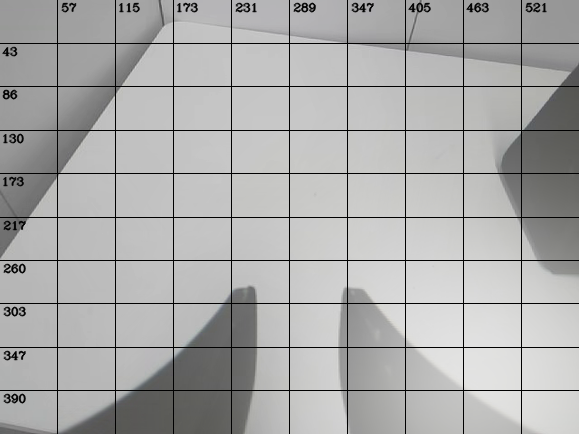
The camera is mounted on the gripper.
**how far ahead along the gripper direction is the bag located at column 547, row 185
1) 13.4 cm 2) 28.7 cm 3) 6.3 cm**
2) 28.7 cm

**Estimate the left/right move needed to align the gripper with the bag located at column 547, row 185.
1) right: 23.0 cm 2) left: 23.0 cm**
1) right: 23.0 cm

